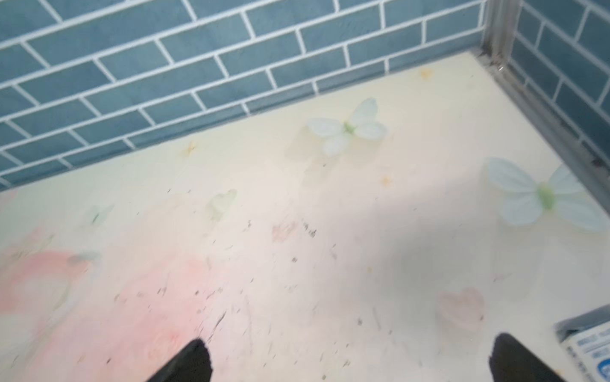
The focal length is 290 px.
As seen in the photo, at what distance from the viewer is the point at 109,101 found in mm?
494

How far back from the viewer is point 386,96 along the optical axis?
1.388 feet

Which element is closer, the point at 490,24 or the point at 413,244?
the point at 413,244

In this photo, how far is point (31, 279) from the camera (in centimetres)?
42.5

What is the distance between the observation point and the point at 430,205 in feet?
0.977

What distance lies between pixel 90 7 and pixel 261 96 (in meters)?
0.231

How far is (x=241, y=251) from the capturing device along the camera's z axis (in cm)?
34.3

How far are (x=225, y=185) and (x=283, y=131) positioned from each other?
11.1cm

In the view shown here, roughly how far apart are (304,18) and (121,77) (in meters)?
0.287

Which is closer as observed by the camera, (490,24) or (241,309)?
(241,309)

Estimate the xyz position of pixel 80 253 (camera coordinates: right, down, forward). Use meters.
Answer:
(-0.291, 0.076, 0.425)

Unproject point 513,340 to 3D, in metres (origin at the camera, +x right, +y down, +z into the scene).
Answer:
(0.063, 0.042, 0.080)

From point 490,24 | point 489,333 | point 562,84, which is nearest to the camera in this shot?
point 489,333

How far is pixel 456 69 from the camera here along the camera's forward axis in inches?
16.09

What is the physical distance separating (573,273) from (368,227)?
183mm

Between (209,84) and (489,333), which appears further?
(209,84)

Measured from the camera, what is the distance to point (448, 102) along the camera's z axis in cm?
37.5

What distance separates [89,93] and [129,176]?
13.0cm

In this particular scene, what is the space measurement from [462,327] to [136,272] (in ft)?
1.185

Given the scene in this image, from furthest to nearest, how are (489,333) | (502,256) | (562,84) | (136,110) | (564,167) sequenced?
1. (136,110)
2. (562,84)
3. (564,167)
4. (502,256)
5. (489,333)

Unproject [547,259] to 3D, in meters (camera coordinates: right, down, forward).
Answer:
(0.216, 0.056, 0.231)

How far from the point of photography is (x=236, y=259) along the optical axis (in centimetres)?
34.0

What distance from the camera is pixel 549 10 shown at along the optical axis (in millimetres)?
322
